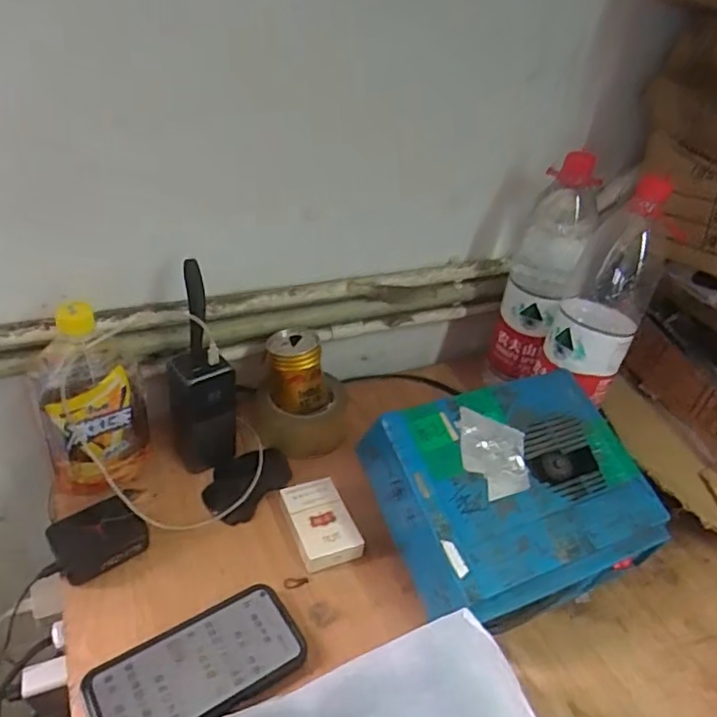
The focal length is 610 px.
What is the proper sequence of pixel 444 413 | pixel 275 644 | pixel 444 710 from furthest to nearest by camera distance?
pixel 444 413 > pixel 275 644 > pixel 444 710

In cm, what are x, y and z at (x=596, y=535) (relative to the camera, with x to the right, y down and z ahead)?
(20.7, 15.4, 53.2)

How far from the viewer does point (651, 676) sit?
539mm

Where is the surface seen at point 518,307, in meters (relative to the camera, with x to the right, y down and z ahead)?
(0.195, -0.062, 0.748)

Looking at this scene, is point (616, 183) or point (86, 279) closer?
point (86, 279)

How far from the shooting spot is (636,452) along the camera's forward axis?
683 millimetres

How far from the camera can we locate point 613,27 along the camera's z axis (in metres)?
0.709

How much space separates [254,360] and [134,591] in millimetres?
304

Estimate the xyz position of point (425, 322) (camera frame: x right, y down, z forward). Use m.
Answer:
(0.089, -0.047, 0.811)

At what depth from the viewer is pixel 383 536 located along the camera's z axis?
0.641 meters

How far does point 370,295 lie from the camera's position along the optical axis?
737mm

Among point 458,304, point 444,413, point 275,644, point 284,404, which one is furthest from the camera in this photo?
point 458,304

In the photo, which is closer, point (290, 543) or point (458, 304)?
point (290, 543)

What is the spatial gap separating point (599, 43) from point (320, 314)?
0.453m

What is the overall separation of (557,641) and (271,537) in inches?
11.17

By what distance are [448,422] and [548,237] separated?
0.294 metres

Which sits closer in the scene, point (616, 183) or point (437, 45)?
point (437, 45)

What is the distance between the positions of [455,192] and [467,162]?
3.9 cm

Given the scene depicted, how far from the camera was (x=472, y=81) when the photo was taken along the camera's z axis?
61.8cm

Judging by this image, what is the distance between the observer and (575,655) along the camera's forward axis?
54.1 cm

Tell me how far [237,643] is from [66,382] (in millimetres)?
303

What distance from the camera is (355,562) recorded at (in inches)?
23.32

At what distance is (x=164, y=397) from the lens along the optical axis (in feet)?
2.327
